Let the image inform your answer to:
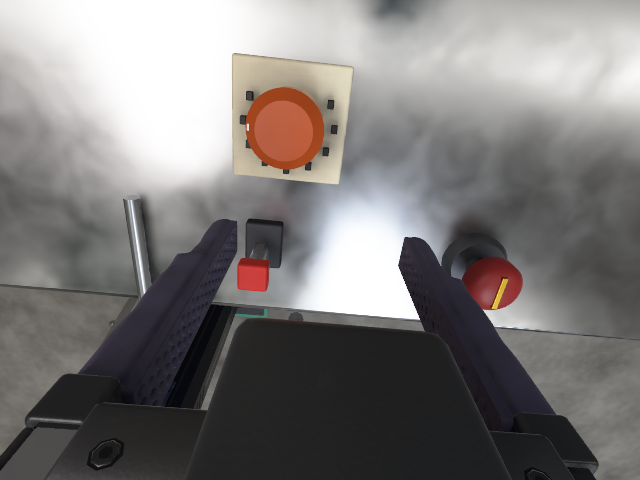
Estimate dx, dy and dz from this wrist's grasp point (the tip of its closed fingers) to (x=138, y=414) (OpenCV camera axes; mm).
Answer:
(-31, 27, -111)

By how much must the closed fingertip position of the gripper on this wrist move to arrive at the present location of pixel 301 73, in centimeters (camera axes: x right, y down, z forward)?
(-1.7, -15.2, 13.7)

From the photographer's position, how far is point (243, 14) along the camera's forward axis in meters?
0.294

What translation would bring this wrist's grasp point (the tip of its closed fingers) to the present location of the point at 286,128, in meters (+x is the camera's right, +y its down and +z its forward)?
(-0.027, -0.092, 0.106)

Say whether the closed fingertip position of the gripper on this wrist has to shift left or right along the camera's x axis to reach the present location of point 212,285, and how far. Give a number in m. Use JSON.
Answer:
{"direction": "left", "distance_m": 0.040}

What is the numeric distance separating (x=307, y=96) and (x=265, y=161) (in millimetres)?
64

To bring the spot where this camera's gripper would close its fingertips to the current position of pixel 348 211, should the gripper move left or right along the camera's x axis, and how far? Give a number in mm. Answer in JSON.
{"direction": "right", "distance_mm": 31}

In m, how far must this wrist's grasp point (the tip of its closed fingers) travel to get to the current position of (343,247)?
0.223

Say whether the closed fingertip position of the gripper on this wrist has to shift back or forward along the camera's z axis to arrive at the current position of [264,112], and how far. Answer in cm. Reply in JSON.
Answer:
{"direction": "forward", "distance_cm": 10.1}

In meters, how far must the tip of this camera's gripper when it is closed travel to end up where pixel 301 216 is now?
0.208

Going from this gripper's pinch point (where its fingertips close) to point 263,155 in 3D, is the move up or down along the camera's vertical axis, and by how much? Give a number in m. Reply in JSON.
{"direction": "up", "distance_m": 0.073}

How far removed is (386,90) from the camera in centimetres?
31.9

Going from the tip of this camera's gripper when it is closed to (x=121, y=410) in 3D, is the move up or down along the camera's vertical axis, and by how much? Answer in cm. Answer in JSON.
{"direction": "down", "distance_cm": 2.7}

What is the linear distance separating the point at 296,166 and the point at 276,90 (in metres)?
0.062

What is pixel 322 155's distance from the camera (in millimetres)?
331

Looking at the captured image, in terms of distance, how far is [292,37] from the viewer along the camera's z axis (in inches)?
11.85

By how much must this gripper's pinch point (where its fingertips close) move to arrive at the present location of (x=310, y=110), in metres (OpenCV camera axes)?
(-0.008, -0.106, 0.103)

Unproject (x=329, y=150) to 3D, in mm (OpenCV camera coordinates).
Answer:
(9, -88, 335)

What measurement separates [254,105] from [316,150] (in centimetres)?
6.1

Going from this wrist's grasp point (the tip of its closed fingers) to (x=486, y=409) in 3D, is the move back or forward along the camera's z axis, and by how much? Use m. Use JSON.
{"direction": "back", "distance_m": 0.086}
